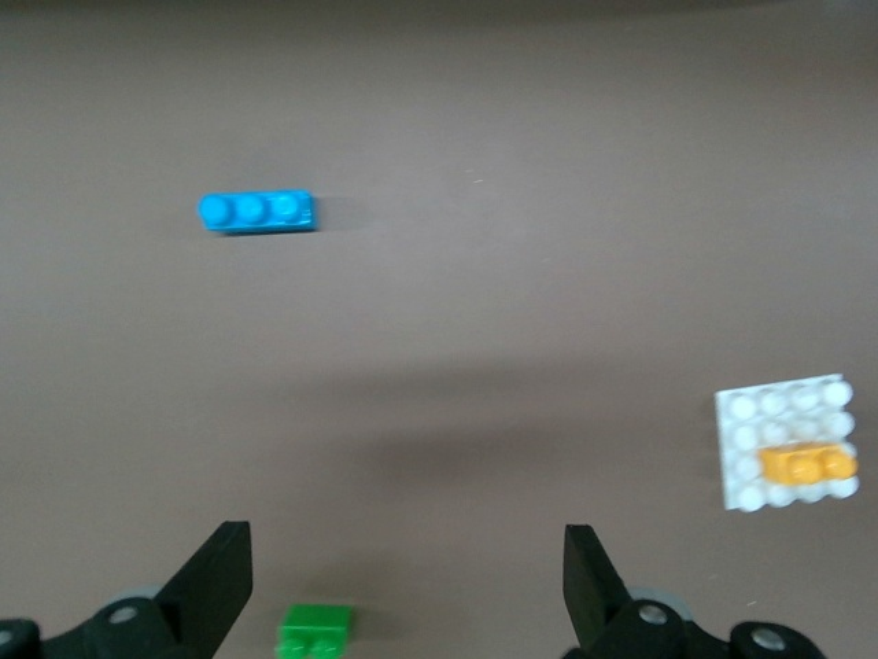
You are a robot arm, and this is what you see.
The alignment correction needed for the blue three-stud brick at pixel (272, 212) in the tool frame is 0.14m left and 0.15m up.
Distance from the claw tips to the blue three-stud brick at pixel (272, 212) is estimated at 0.39m.
